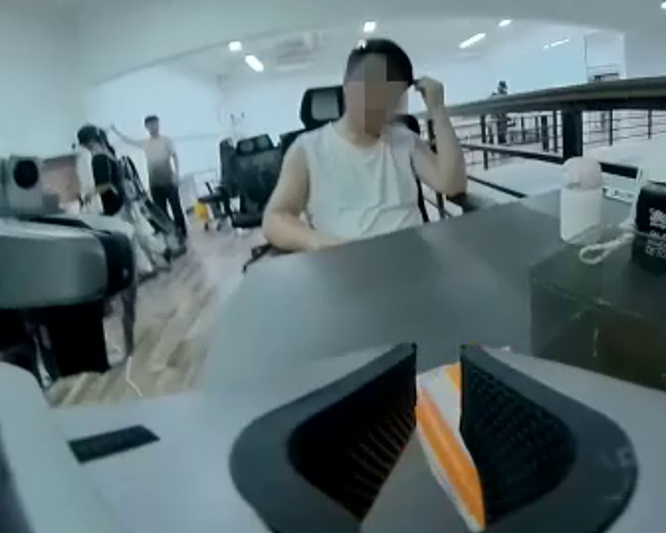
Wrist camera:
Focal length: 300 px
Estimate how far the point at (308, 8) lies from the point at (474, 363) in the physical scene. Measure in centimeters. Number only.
358.5
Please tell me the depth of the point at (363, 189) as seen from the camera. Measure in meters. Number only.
0.826
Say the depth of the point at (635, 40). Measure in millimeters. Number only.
2137
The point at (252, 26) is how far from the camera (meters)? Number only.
2.659
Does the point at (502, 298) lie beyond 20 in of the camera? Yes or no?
no
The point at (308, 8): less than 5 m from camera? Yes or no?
yes
